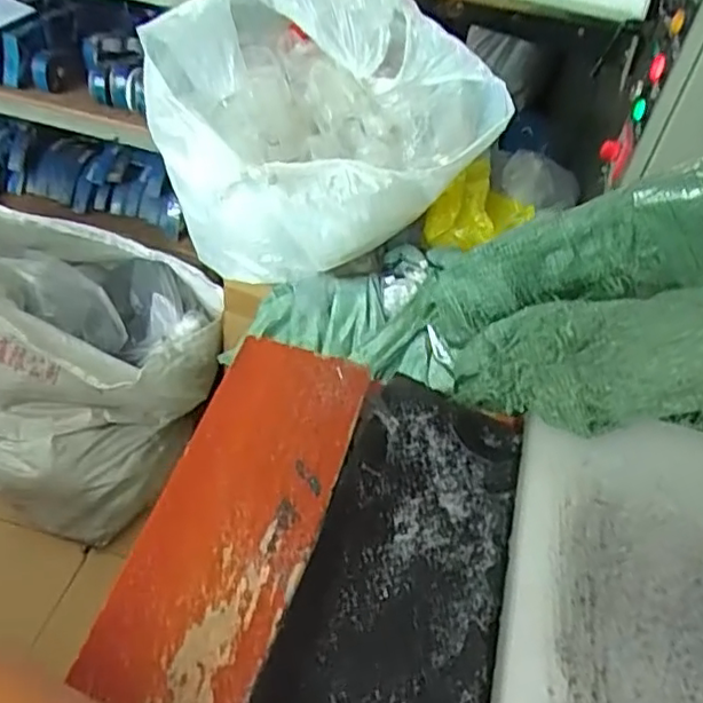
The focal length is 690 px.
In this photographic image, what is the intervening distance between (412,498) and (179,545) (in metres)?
0.169

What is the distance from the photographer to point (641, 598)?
0.438m

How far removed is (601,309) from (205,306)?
109.2cm

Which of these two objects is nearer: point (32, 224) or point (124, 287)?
point (32, 224)

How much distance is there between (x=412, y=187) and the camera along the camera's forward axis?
1093 mm

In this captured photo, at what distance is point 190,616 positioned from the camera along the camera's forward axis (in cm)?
41.8

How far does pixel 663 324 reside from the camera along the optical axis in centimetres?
50.7

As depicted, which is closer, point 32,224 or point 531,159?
point 32,224

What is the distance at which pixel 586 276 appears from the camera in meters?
0.628

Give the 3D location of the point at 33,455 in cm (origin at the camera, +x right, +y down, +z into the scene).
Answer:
(-61.0, 19.9, 133.0)

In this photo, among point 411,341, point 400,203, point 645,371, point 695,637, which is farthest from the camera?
point 411,341

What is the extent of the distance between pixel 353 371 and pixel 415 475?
10.7 cm

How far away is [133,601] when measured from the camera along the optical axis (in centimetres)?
41.5

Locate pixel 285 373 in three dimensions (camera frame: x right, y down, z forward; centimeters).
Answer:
(-5.4, 1.8, 56.3)

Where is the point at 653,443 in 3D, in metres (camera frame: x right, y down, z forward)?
(0.233, 0.071, 0.526)

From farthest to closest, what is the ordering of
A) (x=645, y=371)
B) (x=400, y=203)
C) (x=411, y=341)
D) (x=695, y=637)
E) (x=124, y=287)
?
(x=124, y=287) > (x=411, y=341) > (x=400, y=203) > (x=645, y=371) > (x=695, y=637)

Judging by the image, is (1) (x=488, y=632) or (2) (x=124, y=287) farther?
(2) (x=124, y=287)

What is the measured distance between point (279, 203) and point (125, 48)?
15.62 inches

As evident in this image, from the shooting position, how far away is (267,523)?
0.467m

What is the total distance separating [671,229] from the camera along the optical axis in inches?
22.46

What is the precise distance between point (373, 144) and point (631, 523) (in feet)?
2.988

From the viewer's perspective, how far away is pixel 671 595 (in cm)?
44.1

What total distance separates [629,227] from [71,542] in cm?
132.2
